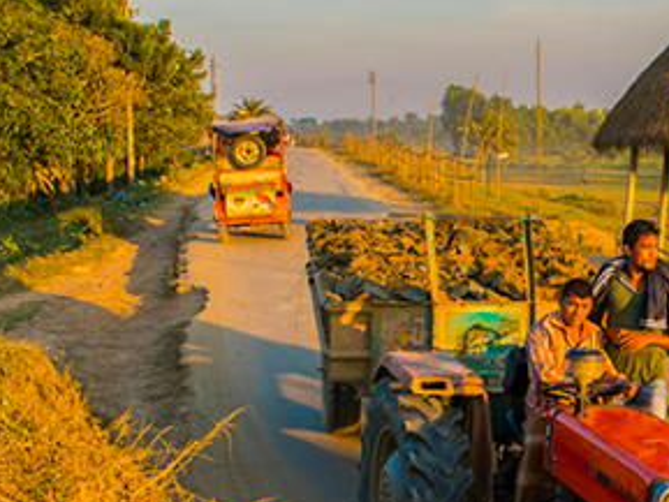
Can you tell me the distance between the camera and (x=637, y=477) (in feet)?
12.4

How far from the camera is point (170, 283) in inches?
646

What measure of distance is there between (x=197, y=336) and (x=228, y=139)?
26.7ft

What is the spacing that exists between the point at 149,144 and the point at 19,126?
14091mm

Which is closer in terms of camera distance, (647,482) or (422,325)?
(647,482)

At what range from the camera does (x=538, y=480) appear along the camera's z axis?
16.1 ft

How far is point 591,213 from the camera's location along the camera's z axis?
96.7 ft

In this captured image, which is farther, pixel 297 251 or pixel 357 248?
pixel 297 251

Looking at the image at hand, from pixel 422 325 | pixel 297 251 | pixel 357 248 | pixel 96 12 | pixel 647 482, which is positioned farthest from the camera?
pixel 96 12

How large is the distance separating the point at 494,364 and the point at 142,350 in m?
6.53

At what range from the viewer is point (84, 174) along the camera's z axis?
3575cm

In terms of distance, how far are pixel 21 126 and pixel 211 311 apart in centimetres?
1289

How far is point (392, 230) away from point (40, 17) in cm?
1874

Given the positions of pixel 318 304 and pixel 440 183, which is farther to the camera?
pixel 440 183

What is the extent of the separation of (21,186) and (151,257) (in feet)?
39.5

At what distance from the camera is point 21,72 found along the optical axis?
82.8ft

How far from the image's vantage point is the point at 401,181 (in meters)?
36.4

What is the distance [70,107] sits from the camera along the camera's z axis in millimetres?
26782

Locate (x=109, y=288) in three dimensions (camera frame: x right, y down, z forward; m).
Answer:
(-3.09, 0.55, 16.08)

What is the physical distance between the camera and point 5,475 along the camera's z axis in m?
3.73

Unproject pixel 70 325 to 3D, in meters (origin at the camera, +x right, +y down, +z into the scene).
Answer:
(-3.01, 0.90, 13.39)

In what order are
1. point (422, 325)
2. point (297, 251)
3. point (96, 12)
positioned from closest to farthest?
point (422, 325), point (297, 251), point (96, 12)

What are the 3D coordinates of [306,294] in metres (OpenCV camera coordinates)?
(-0.34, 0.62, 15.05)
